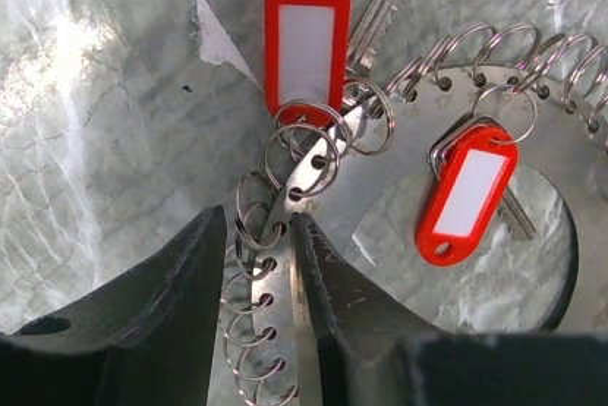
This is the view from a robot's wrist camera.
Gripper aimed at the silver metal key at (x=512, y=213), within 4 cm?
Nope.
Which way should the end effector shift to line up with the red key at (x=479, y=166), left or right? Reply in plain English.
Relative to the end effector, the red key at (x=479, y=166) falls on the right.
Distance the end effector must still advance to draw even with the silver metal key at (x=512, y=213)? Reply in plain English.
The forward distance from the fingertips along the gripper's pointing direction to the silver metal key at (x=512, y=213) is 2.6 cm.
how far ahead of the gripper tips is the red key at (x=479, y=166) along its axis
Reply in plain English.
The approach depth from the fingertips to the red key at (x=479, y=166) is about 2.8 cm.
